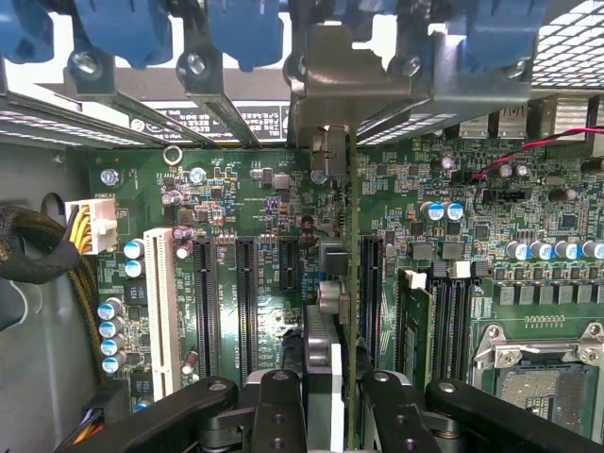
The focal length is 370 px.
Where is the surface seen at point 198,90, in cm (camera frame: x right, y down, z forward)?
(-2.0, -2.7, 7.2)

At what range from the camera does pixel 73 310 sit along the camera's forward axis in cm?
17.3

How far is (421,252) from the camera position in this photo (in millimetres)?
184

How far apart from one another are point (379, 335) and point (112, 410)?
0.436 ft

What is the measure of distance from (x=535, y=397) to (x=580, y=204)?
10.6 cm

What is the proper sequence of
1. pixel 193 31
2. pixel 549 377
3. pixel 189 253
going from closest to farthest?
1. pixel 193 31
2. pixel 189 253
3. pixel 549 377

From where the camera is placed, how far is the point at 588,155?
0.523 feet

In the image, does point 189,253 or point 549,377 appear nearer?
point 189,253

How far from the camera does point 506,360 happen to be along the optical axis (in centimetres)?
19.3

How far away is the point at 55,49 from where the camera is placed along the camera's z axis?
6.5 centimetres

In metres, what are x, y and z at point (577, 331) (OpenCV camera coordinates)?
(0.149, 0.054, 0.198)

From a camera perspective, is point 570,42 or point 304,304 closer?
point 570,42

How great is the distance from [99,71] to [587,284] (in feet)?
0.748

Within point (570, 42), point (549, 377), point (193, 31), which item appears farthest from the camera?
point (549, 377)

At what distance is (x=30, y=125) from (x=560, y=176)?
0.222 meters

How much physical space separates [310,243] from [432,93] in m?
0.119

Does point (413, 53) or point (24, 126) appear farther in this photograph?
point (24, 126)

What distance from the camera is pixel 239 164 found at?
7.02 inches

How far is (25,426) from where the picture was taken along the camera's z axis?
14.3 cm

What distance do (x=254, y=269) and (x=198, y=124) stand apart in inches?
2.95

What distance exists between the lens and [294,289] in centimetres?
18.5

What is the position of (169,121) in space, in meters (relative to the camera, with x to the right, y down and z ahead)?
(-0.038, -0.031, 0.106)

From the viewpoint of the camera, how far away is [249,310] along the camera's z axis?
18.6 centimetres
